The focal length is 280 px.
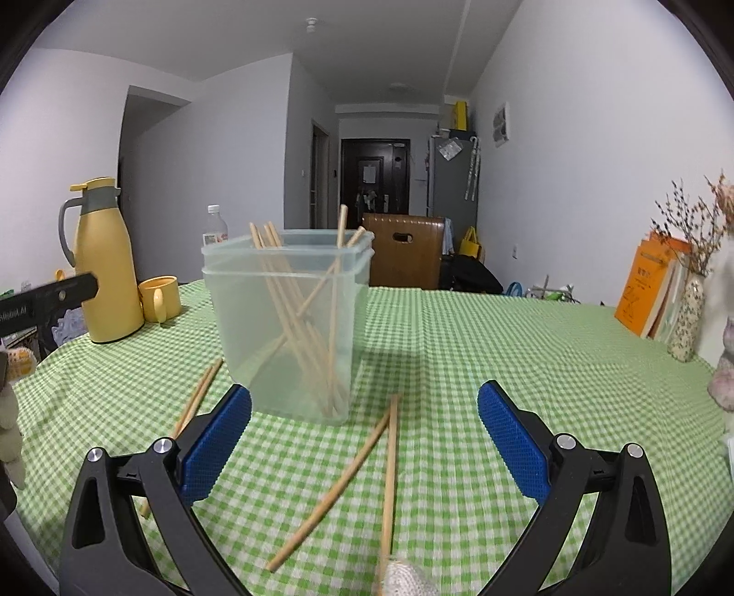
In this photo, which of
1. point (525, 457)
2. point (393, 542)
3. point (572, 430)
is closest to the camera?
point (525, 457)

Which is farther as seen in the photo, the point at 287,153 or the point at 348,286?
the point at 287,153

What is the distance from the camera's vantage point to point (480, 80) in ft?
7.015

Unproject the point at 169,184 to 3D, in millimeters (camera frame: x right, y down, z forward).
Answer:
(-2421, -1477, 2639)

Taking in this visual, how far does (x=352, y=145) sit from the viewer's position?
4.293 metres

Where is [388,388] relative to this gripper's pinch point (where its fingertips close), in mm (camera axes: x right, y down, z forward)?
(27, 64, 200)

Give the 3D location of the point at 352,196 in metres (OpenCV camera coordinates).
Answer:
(-0.217, -1.835, 4.603)

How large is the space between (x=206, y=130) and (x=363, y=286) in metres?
3.395

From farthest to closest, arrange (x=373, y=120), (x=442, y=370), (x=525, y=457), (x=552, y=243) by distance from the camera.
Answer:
(x=373, y=120), (x=552, y=243), (x=442, y=370), (x=525, y=457)

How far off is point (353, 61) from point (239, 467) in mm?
3540

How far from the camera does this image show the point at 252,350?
245 millimetres

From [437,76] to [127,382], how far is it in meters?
3.829

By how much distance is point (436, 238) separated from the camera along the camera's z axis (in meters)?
1.255

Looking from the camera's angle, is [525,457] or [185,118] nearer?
[525,457]

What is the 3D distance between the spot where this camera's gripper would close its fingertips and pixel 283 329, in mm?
124

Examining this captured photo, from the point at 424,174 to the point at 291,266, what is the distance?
4727 millimetres

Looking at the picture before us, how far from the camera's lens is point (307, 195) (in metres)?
3.233

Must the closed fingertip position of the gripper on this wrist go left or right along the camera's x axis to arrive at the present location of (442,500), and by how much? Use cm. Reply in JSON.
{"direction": "right", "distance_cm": 6.0}

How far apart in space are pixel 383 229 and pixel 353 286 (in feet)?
3.752

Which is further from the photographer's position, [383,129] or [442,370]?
[383,129]

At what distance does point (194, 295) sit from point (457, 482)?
703 millimetres

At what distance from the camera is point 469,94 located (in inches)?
105.42

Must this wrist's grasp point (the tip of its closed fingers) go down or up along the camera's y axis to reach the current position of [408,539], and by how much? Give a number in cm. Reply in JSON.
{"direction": "down", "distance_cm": 12.9}

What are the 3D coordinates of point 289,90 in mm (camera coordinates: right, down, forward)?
(-775, -2184, 2198)

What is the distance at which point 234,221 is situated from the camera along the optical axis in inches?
106.55

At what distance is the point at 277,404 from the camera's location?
266 millimetres

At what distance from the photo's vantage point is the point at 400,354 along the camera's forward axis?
403 mm
